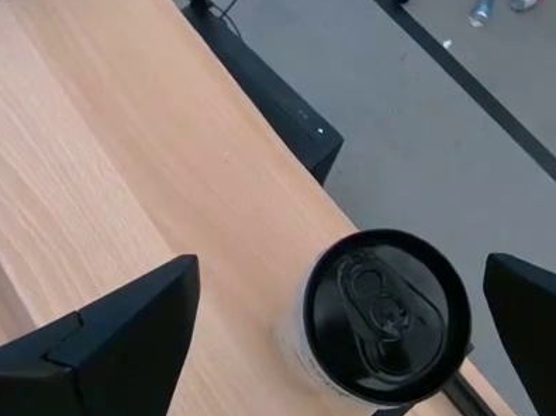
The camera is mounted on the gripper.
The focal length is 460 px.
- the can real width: 5.4 centimeters
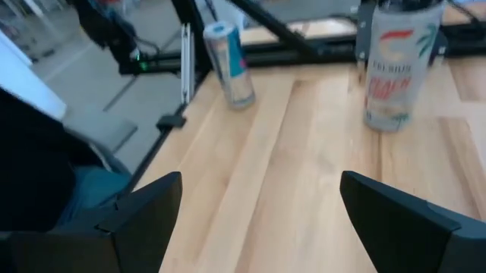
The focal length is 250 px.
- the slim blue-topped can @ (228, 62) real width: 4.8 centimeters
